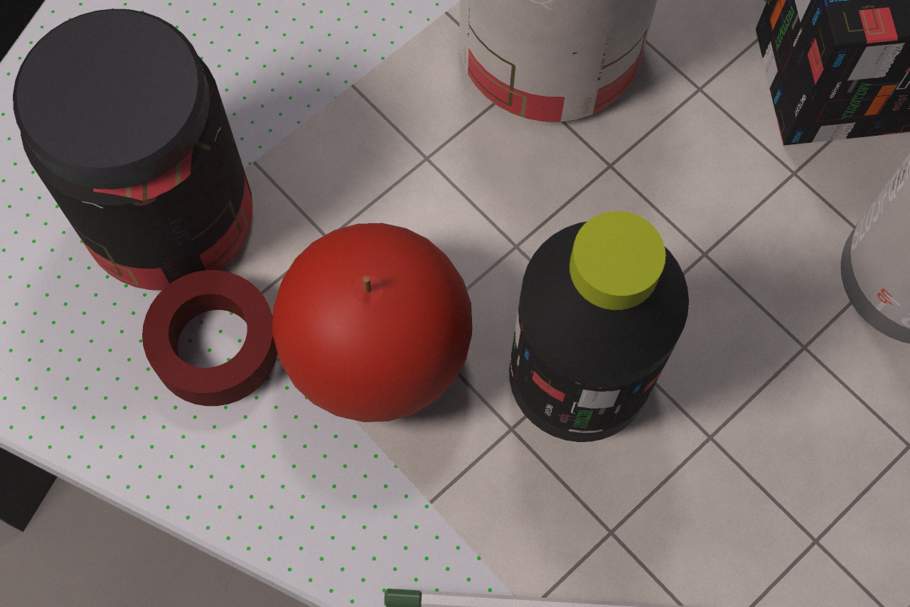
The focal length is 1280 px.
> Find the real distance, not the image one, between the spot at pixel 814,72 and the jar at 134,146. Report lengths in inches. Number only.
10.7
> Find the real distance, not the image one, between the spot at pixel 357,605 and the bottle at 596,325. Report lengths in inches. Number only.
6.2
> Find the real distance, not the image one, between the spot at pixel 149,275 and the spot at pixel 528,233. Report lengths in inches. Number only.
6.4
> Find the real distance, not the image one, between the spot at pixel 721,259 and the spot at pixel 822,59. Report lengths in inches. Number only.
3.7
